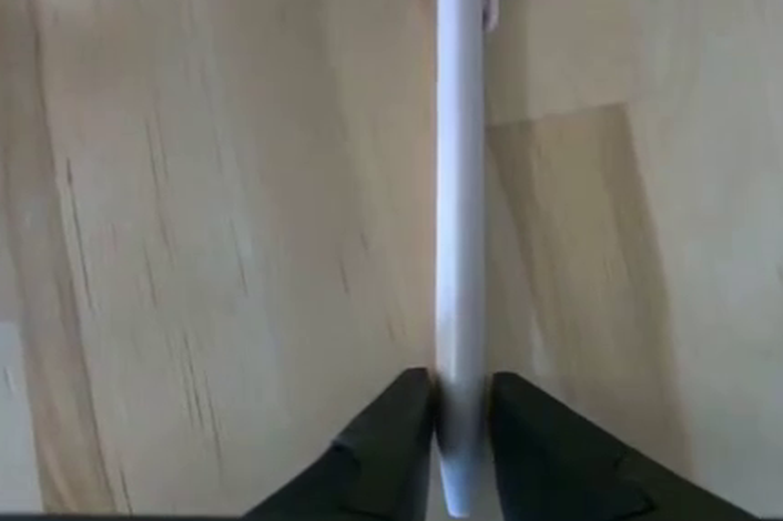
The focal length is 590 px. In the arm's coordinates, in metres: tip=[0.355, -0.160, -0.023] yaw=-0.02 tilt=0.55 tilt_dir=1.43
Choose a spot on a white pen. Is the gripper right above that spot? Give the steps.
White pen: at (461, 239)
Where the gripper would land: (470, 401)
Offset right in the image ≈ -0.004 m
Offset up in the image ≈ 0.027 m
Image right, in the arm's axes = (cos(yaw), sin(yaw)) = (cos(-0.02), sin(-0.02)) = (1.000, -0.020)
Image up, in the arm's axes = (-sin(yaw), cos(yaw)) = (0.020, 1.000)
Move = offset right × image right + offset up × image up = -0.004 × (1.000, -0.020) + 0.027 × (0.020, 1.000) = (-0.003, 0.027) m
New position = tip + move = (0.355, -0.160) + (-0.003, 0.027) = (0.352, -0.133) m
Length of the move = √((-0.003)² + 0.027²) = 0.027 m
Lined up (within 0.02 m)? 0.027 ≥ 0.02, so no
